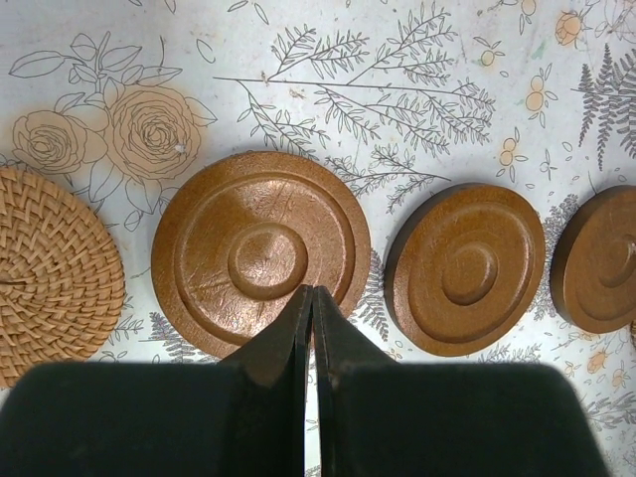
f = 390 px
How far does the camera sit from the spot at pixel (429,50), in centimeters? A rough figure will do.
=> 20 centimeters.
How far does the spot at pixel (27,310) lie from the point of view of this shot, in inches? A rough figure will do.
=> 7 inches.
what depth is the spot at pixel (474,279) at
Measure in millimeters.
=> 241 millimeters.
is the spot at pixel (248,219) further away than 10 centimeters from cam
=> Yes.
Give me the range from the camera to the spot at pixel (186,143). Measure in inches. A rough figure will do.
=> 7 inches.
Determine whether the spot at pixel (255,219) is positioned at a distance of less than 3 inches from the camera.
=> No.
